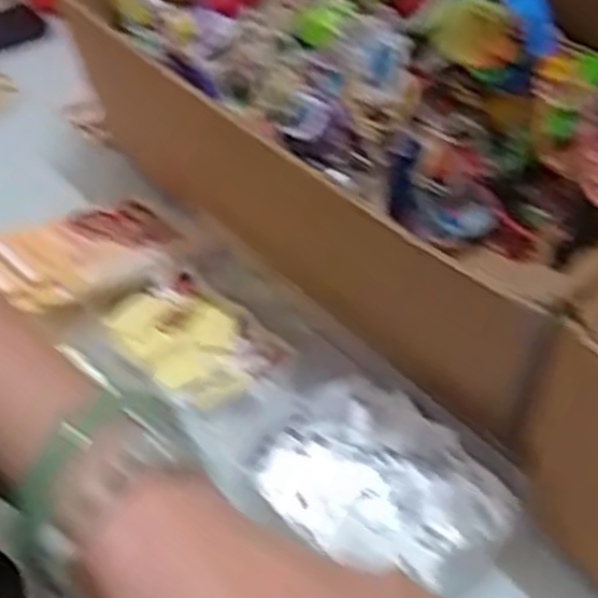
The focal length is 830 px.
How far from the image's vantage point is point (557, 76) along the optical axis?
1.836 ft

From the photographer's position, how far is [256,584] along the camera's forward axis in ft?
0.815

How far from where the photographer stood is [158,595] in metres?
0.249

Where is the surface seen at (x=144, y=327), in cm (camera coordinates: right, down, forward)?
(-10.0, 1.9, 54.9)

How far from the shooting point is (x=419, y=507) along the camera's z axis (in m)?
0.441

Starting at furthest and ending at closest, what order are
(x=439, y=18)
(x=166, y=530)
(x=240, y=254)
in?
(x=240, y=254)
(x=439, y=18)
(x=166, y=530)

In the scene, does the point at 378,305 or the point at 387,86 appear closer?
the point at 378,305

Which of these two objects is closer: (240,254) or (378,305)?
(378,305)

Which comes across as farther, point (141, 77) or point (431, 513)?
point (141, 77)

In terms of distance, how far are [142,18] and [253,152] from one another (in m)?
0.203

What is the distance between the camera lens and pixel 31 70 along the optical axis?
81.9 centimetres

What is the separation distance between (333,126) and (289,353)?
15.6 centimetres

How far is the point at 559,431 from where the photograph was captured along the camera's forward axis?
0.377m

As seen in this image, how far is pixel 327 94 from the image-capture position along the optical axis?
56.0cm

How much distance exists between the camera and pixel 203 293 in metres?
0.579

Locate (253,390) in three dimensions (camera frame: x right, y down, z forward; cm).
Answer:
(-2.8, 5.7, 51.6)

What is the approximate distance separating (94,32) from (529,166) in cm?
30.9

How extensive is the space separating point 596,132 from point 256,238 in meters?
0.239

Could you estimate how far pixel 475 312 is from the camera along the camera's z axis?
0.389 m

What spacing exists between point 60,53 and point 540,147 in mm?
485

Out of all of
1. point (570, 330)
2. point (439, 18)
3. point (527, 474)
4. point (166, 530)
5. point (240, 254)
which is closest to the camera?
point (166, 530)

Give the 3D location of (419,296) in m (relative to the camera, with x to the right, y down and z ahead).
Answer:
(0.061, -0.001, 0.415)

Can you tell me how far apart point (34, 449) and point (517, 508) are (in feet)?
0.800
